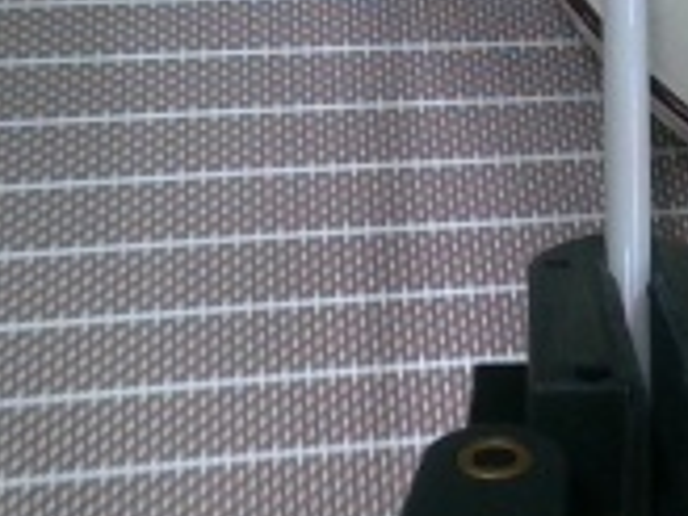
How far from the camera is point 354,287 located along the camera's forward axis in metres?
0.16

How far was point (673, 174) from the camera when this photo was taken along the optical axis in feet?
0.54

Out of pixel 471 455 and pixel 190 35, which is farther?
pixel 190 35

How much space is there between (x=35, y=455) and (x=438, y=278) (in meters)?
0.07

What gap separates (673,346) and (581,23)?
8.0cm

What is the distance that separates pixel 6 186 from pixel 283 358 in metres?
0.06

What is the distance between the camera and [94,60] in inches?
7.12

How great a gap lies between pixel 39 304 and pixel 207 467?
0.131ft

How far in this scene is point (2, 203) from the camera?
171 millimetres

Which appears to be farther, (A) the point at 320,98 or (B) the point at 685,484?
(A) the point at 320,98

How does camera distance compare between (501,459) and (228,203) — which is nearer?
(501,459)

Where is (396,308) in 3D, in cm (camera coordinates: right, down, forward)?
(1.0, 0.9, 15.9)

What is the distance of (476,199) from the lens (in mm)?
166

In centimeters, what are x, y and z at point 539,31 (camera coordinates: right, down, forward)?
(3.9, -4.5, 17.9)

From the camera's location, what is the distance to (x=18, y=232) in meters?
0.17

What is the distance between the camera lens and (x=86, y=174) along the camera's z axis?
6.78 inches

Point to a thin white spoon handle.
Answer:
(622, 44)

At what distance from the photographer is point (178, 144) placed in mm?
173
